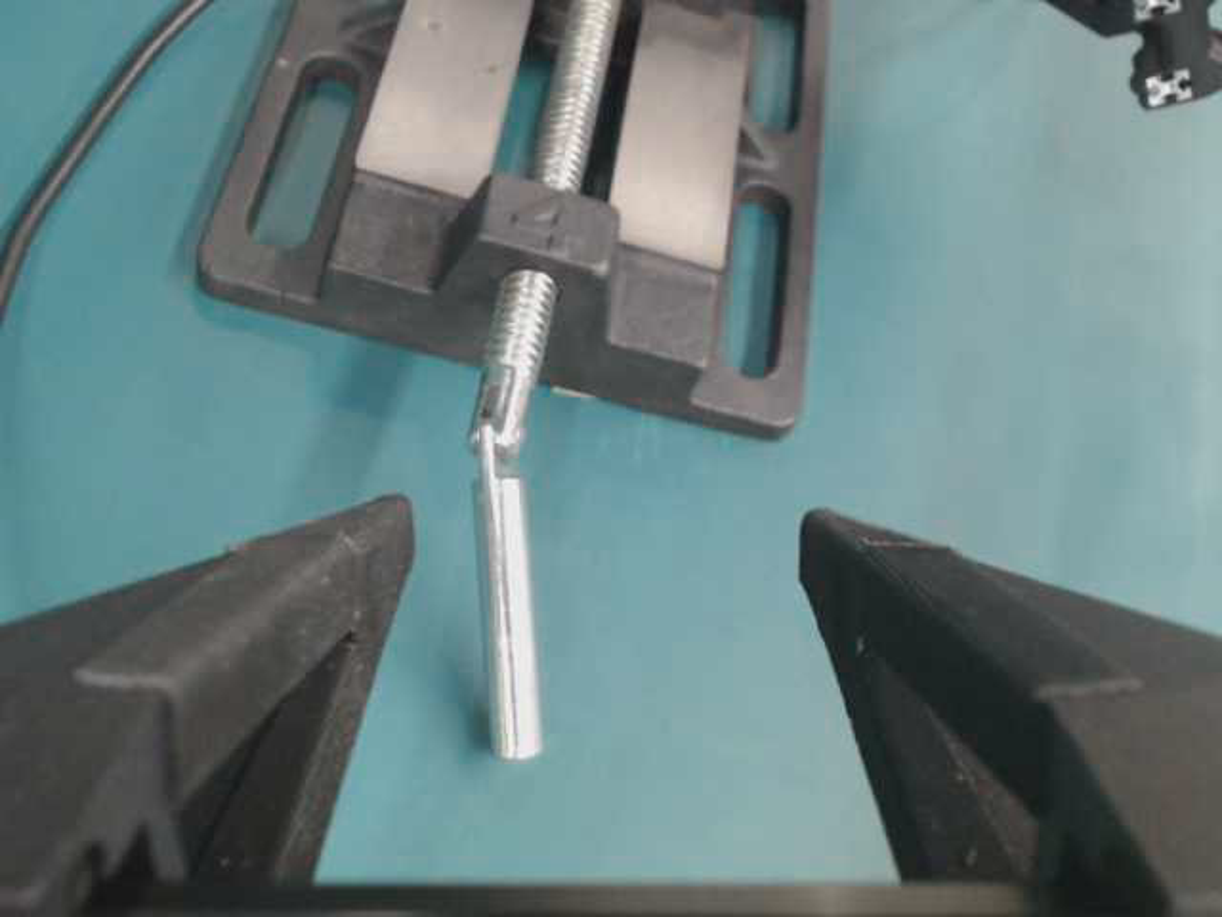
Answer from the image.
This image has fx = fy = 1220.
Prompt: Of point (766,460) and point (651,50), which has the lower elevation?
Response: Point (766,460).

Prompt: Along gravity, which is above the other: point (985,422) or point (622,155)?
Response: Point (622,155).

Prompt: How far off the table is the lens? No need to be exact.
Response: About 27 cm.

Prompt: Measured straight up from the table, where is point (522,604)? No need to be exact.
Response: About 3 cm.

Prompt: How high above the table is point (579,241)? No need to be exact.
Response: About 5 cm.

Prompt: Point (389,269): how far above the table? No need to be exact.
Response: About 2 cm.

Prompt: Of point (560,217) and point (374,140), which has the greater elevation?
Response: Point (560,217).

